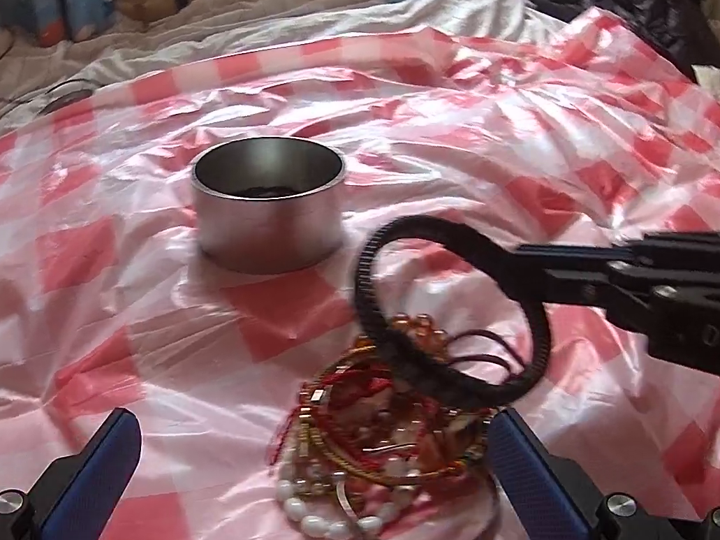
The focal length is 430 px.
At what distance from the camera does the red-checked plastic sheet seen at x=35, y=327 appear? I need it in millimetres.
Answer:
It's roughly 221 millimetres from the lens.
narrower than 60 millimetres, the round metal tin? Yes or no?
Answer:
No
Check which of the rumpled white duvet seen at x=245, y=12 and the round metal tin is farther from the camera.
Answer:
The rumpled white duvet.
